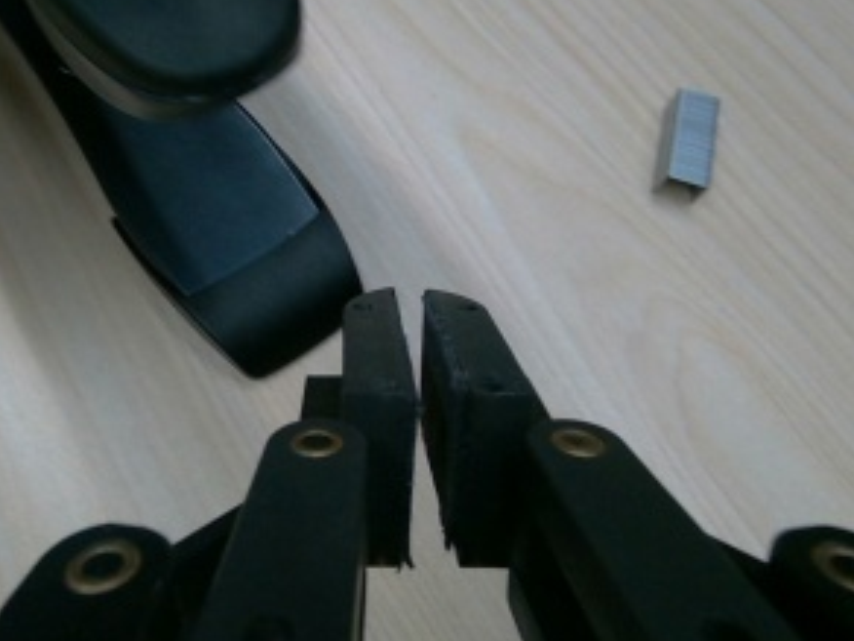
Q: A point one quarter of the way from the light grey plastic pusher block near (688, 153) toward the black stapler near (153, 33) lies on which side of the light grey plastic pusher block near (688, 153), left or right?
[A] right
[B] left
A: [B] left
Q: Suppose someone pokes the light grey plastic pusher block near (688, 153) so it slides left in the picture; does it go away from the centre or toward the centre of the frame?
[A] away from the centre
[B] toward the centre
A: [B] toward the centre
